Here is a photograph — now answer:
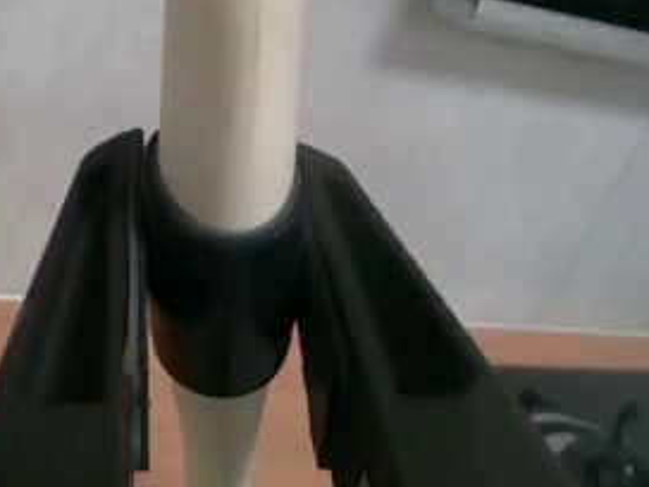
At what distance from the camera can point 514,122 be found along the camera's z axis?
2.483ft

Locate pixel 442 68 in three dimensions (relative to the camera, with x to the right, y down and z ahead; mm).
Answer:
(98, -154, 701)

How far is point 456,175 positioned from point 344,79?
0.557ft

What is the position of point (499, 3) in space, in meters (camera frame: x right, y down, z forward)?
(0.117, -0.167, 0.561)

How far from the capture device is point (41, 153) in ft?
2.123

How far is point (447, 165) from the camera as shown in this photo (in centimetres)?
78.0

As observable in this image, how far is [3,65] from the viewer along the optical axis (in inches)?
23.01

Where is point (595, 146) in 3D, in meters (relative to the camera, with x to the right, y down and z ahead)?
(0.251, -0.095, 0.802)

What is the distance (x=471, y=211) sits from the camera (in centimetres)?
82.9

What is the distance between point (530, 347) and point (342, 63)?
1.352ft

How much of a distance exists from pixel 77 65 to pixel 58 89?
2.7 cm

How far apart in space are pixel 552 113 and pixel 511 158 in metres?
0.055

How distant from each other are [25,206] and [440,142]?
15.44 inches

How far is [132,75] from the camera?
2.057 ft

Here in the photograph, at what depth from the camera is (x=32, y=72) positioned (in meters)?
0.598

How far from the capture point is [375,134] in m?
0.734

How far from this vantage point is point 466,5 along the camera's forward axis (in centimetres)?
58.2
